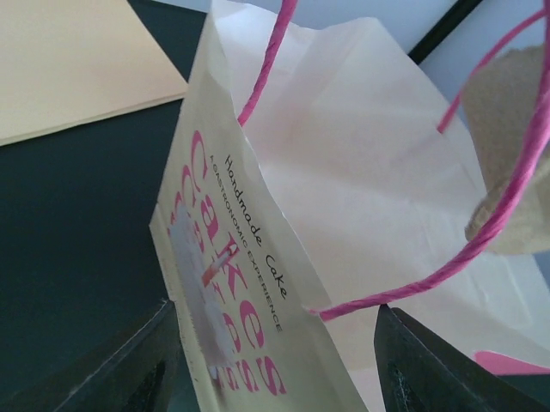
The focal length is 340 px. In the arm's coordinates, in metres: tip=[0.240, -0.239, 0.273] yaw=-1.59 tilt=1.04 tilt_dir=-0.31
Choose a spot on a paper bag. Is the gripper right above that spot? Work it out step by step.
Paper bag: pixel (499, 94)
Spot straight below the gripper: (149, 377)
Error right in the image ≈ 0.042 m
Error up in the image ≈ 0.057 m
Image right, in the arm's axes = (cos(yaw), sin(yaw)) = (cos(-1.59), sin(-1.59)) = (-0.019, -1.000)
Image up, in the arm's axes = (-sin(yaw), cos(yaw)) = (1.000, -0.019)
Move = error right · image right + error up · image up = 0.042 · (-0.019, -1.000) + 0.057 · (1.000, -0.019) = (0.056, -0.043) m
New position = tip + move = (0.240, -0.239) + (0.056, -0.043) = (0.296, -0.282) m
Length of the move = √(0.056² + (-0.043)²) = 0.071 m
Lined up (within 0.02 m)? 0.071 ≥ 0.02, so no
